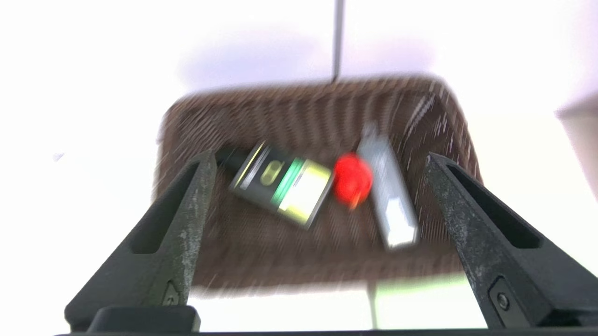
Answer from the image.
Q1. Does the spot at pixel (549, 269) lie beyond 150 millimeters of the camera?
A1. Nope.

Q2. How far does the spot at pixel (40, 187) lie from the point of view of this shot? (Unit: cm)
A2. About 40.6 centimeters.

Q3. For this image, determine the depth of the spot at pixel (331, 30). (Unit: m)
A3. About 0.265 meters.

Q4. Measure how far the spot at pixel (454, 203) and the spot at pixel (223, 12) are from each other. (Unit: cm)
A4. About 22.8 centimeters.

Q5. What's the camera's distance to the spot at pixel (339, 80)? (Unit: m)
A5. About 0.322 meters.

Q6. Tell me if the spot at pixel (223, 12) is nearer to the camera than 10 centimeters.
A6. Nope.

